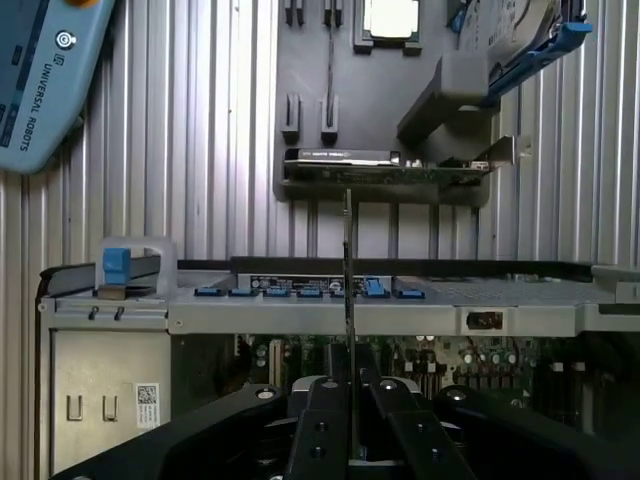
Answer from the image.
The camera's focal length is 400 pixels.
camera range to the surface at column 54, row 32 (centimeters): 34
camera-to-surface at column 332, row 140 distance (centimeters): 37
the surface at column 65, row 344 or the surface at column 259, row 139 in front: surface at column 65, row 344
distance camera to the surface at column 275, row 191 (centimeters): 38
